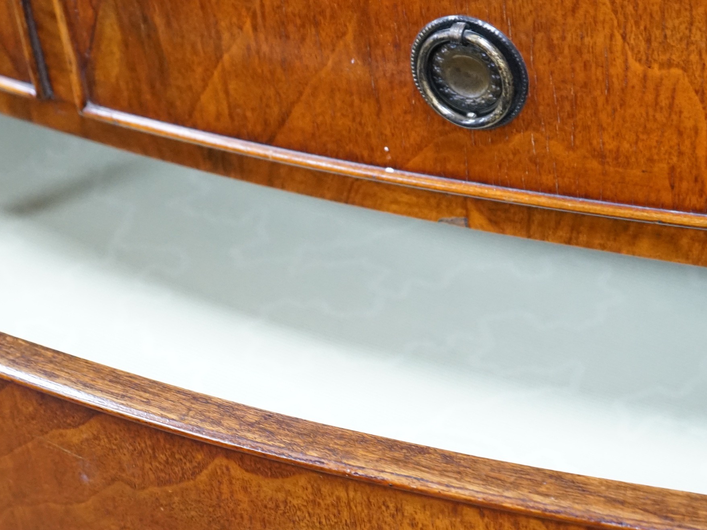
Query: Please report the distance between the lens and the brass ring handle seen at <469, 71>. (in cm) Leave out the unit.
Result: 91.0
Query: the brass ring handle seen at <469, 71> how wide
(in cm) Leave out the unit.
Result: 5.4
